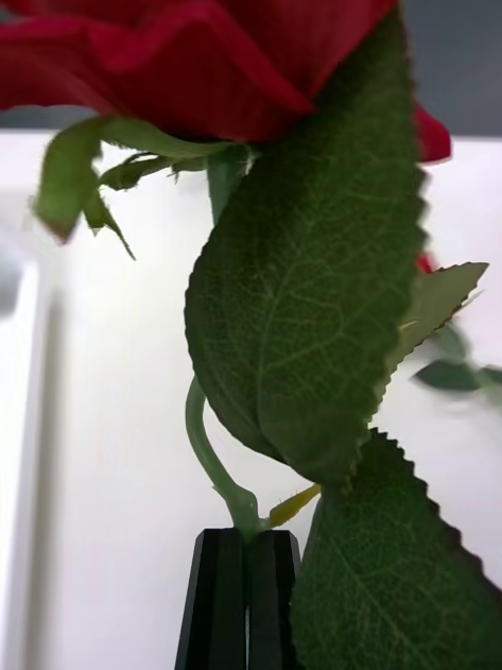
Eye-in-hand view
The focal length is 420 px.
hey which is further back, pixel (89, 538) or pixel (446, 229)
Pixel (446, 229).
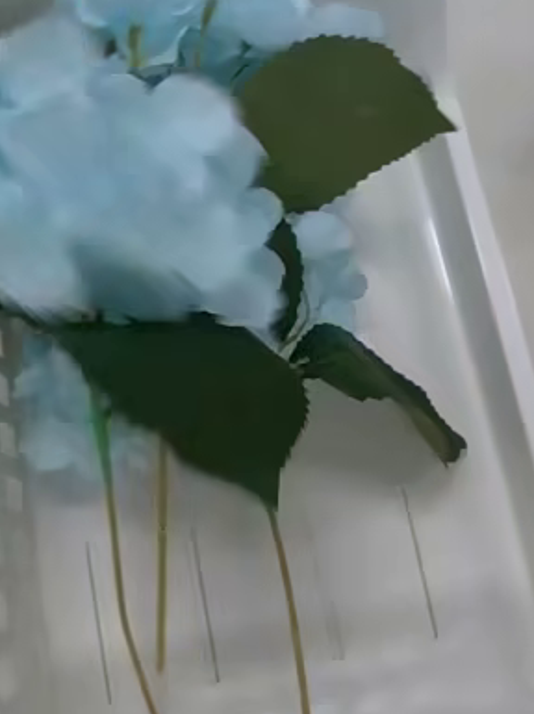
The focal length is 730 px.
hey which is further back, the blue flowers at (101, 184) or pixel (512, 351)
Pixel (512, 351).
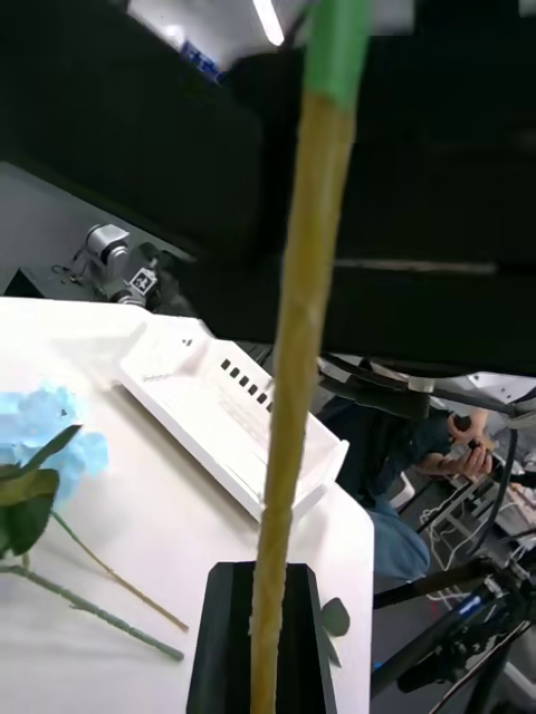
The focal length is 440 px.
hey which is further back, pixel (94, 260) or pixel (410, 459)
Pixel (94, 260).
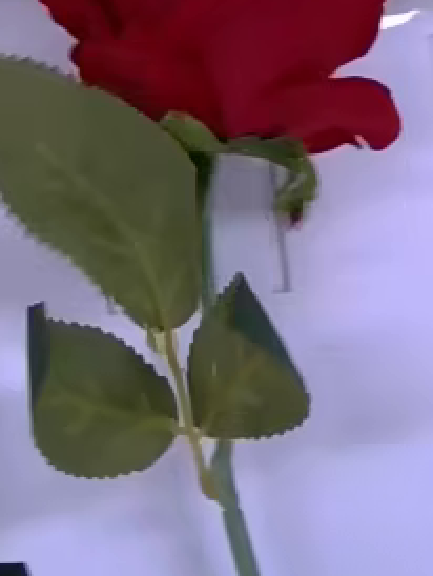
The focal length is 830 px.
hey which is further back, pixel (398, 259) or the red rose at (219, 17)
Pixel (398, 259).
